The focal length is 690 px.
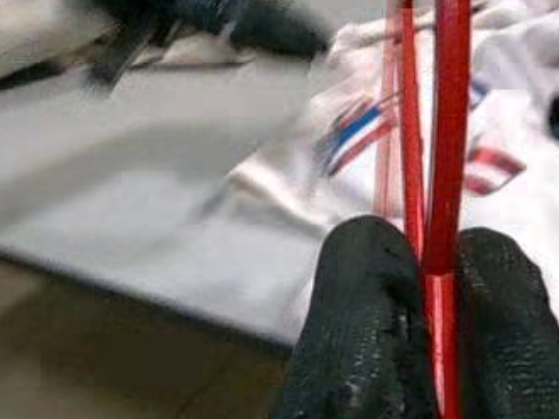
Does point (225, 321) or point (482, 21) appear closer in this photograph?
point (225, 321)

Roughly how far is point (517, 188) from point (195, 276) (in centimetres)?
16.8

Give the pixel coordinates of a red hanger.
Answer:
[451, 46]

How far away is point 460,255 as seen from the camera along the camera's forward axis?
0.08 m

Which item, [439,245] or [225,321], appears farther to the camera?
[225,321]

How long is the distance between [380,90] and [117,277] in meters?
0.18

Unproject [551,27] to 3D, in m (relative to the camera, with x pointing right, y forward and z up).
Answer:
(0.164, 0.391, 0.110)

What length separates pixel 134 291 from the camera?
358mm

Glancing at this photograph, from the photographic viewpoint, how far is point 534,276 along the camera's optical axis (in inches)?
3.13

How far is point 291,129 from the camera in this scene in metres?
0.42

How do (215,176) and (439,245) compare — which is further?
(215,176)

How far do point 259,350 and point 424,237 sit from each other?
235 mm

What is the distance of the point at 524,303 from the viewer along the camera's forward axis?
72mm

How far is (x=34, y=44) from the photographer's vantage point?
2.208ft

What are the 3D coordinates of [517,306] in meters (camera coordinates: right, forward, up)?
(0.026, 0.072, -0.011)

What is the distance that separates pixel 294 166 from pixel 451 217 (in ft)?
1.08

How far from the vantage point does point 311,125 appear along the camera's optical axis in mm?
411

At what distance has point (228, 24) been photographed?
322 mm
